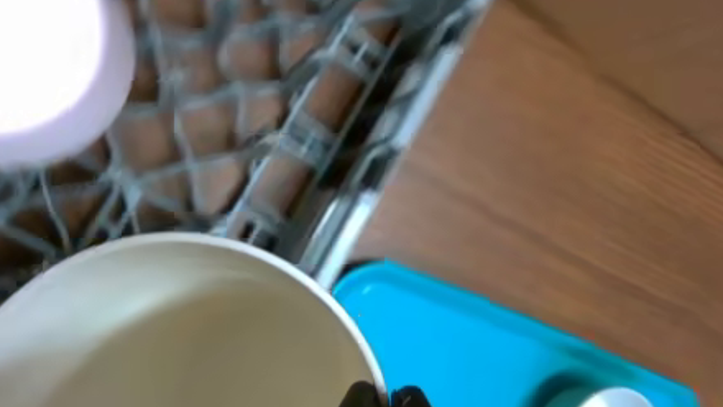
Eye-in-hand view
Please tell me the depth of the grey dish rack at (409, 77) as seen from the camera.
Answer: 32.4 cm
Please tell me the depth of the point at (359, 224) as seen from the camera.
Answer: 28.0 cm
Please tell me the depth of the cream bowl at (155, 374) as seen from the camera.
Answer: 12.5 cm
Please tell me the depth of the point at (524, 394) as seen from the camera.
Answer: 43.4 cm
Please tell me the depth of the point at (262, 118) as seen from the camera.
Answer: 36.1 cm
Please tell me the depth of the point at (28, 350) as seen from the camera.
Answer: 10.7 cm
